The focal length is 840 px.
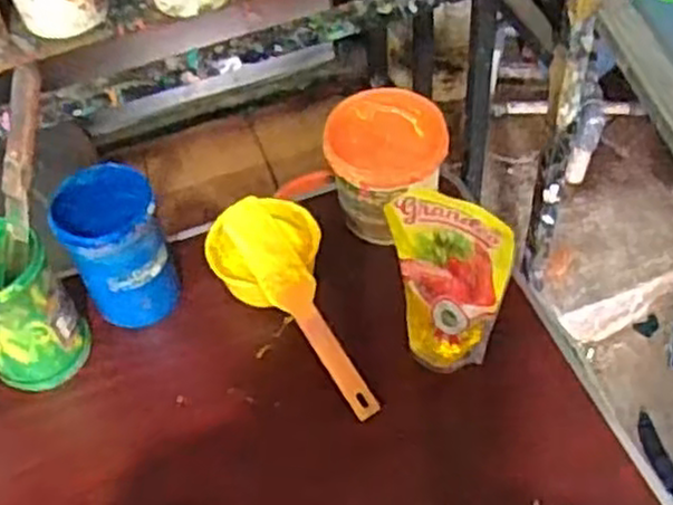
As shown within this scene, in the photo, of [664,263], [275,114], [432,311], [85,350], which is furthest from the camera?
[275,114]

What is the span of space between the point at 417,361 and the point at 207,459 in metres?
0.23

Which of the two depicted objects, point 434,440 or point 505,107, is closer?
point 434,440

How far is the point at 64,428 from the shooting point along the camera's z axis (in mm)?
827

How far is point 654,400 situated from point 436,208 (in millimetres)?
1012

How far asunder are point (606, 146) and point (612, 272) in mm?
296

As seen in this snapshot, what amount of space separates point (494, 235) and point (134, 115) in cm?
136.8

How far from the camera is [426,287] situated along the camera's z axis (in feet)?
2.53

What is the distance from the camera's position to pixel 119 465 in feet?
2.66

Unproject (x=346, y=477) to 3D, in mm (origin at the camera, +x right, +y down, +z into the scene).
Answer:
(9, 209, 778)

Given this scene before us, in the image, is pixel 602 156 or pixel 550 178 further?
pixel 602 156

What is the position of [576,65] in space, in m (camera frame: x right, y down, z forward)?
(0.278, -0.217, 0.962)

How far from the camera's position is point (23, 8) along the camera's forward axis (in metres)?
1.01

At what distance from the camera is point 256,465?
0.80 meters

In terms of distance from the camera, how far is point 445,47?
5.208ft

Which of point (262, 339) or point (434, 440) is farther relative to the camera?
point (262, 339)

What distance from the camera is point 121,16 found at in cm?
108.0

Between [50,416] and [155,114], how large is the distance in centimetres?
118.1

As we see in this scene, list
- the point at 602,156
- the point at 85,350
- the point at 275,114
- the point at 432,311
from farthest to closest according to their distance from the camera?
the point at 275,114
the point at 602,156
the point at 85,350
the point at 432,311

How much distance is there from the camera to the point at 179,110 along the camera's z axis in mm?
1915

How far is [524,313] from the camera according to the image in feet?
2.81

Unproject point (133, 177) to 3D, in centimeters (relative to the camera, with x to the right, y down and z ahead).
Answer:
(-19.5, -7.3, 81.4)

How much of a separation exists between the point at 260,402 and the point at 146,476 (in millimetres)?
127
